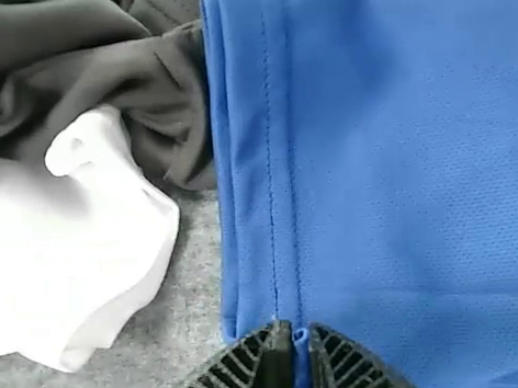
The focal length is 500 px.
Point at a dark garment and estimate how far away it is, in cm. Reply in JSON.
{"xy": [86, 55], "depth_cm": 15.3}
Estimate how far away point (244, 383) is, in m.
0.108
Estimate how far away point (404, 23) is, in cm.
15.6
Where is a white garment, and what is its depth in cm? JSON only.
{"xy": [79, 237], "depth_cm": 16.8}
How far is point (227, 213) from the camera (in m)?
0.158
